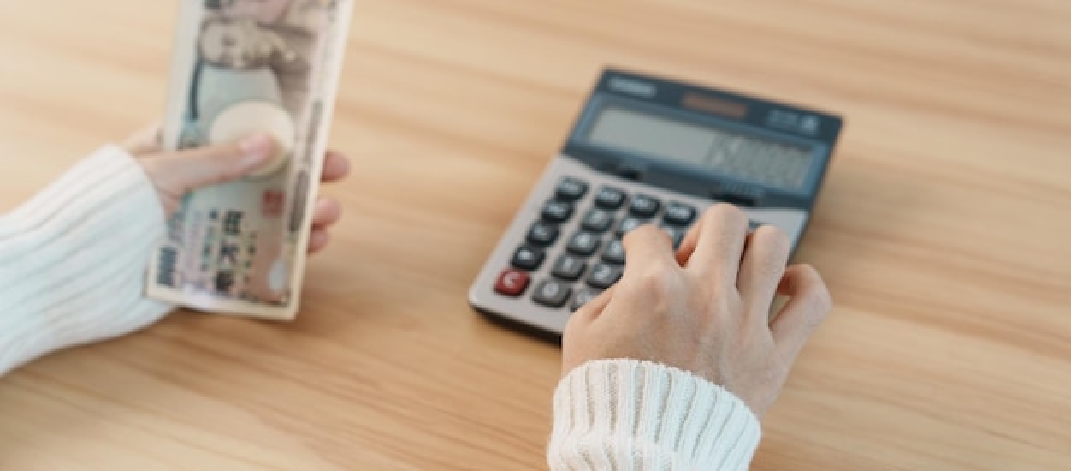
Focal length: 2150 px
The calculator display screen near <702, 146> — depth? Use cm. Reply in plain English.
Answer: The z-distance from the camera to the calculator display screen near <702, 146> is 97.2cm.
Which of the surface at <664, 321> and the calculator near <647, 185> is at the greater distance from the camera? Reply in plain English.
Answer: Comparing how far the surface at <664, 321> and the calculator near <647, 185> are from the camera, the farther is the calculator near <647, 185>.
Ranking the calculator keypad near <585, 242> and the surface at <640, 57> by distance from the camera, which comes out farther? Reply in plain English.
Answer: Of the two, the calculator keypad near <585, 242> and the surface at <640, 57>, the farther is the surface at <640, 57>.
